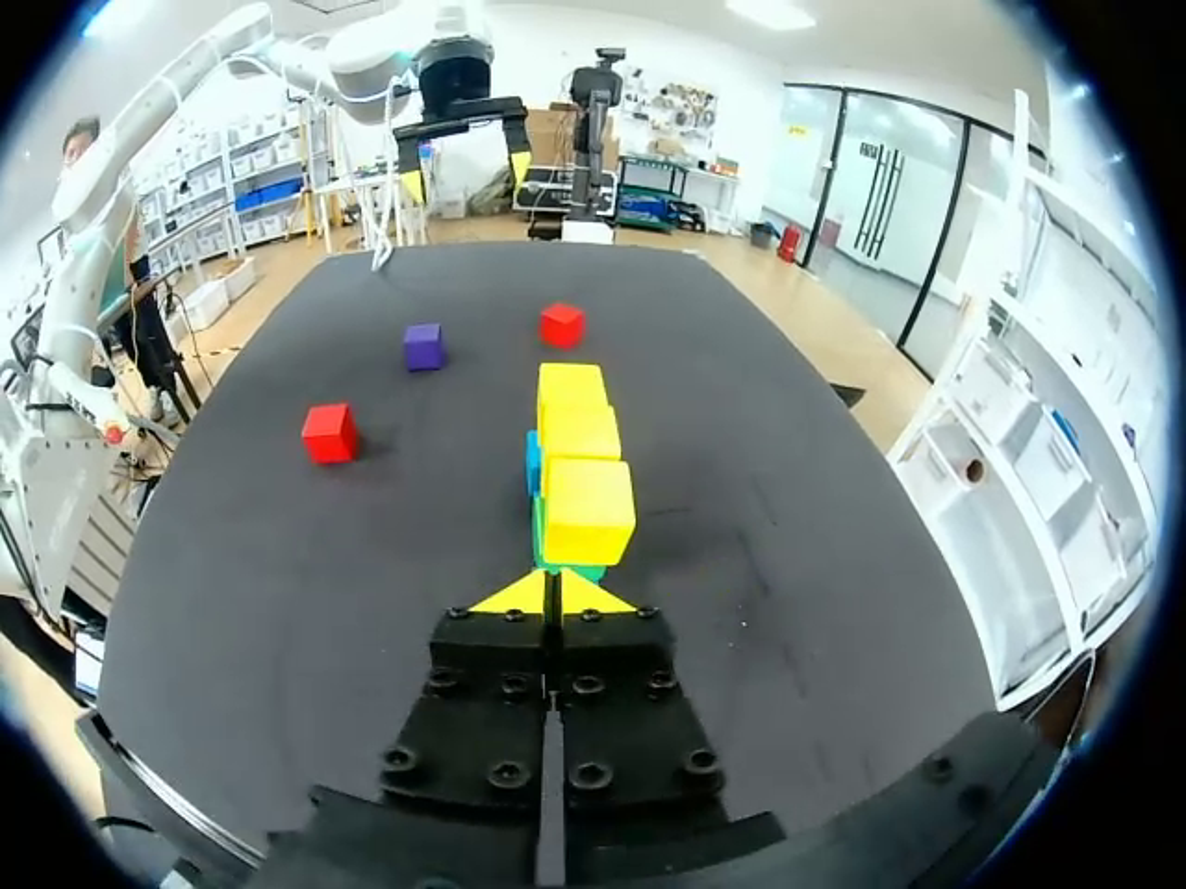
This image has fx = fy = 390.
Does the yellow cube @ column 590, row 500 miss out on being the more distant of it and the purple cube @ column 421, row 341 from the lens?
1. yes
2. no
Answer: 1.
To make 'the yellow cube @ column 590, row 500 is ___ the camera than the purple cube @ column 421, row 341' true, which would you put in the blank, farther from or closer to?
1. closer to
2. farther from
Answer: 1.
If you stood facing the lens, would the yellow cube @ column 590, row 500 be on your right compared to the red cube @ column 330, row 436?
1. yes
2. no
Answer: 2.
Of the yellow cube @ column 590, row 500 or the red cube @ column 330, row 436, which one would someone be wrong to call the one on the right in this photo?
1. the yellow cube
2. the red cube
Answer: 2.
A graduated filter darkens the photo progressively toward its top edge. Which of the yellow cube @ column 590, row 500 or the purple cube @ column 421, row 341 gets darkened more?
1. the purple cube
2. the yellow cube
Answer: 1.
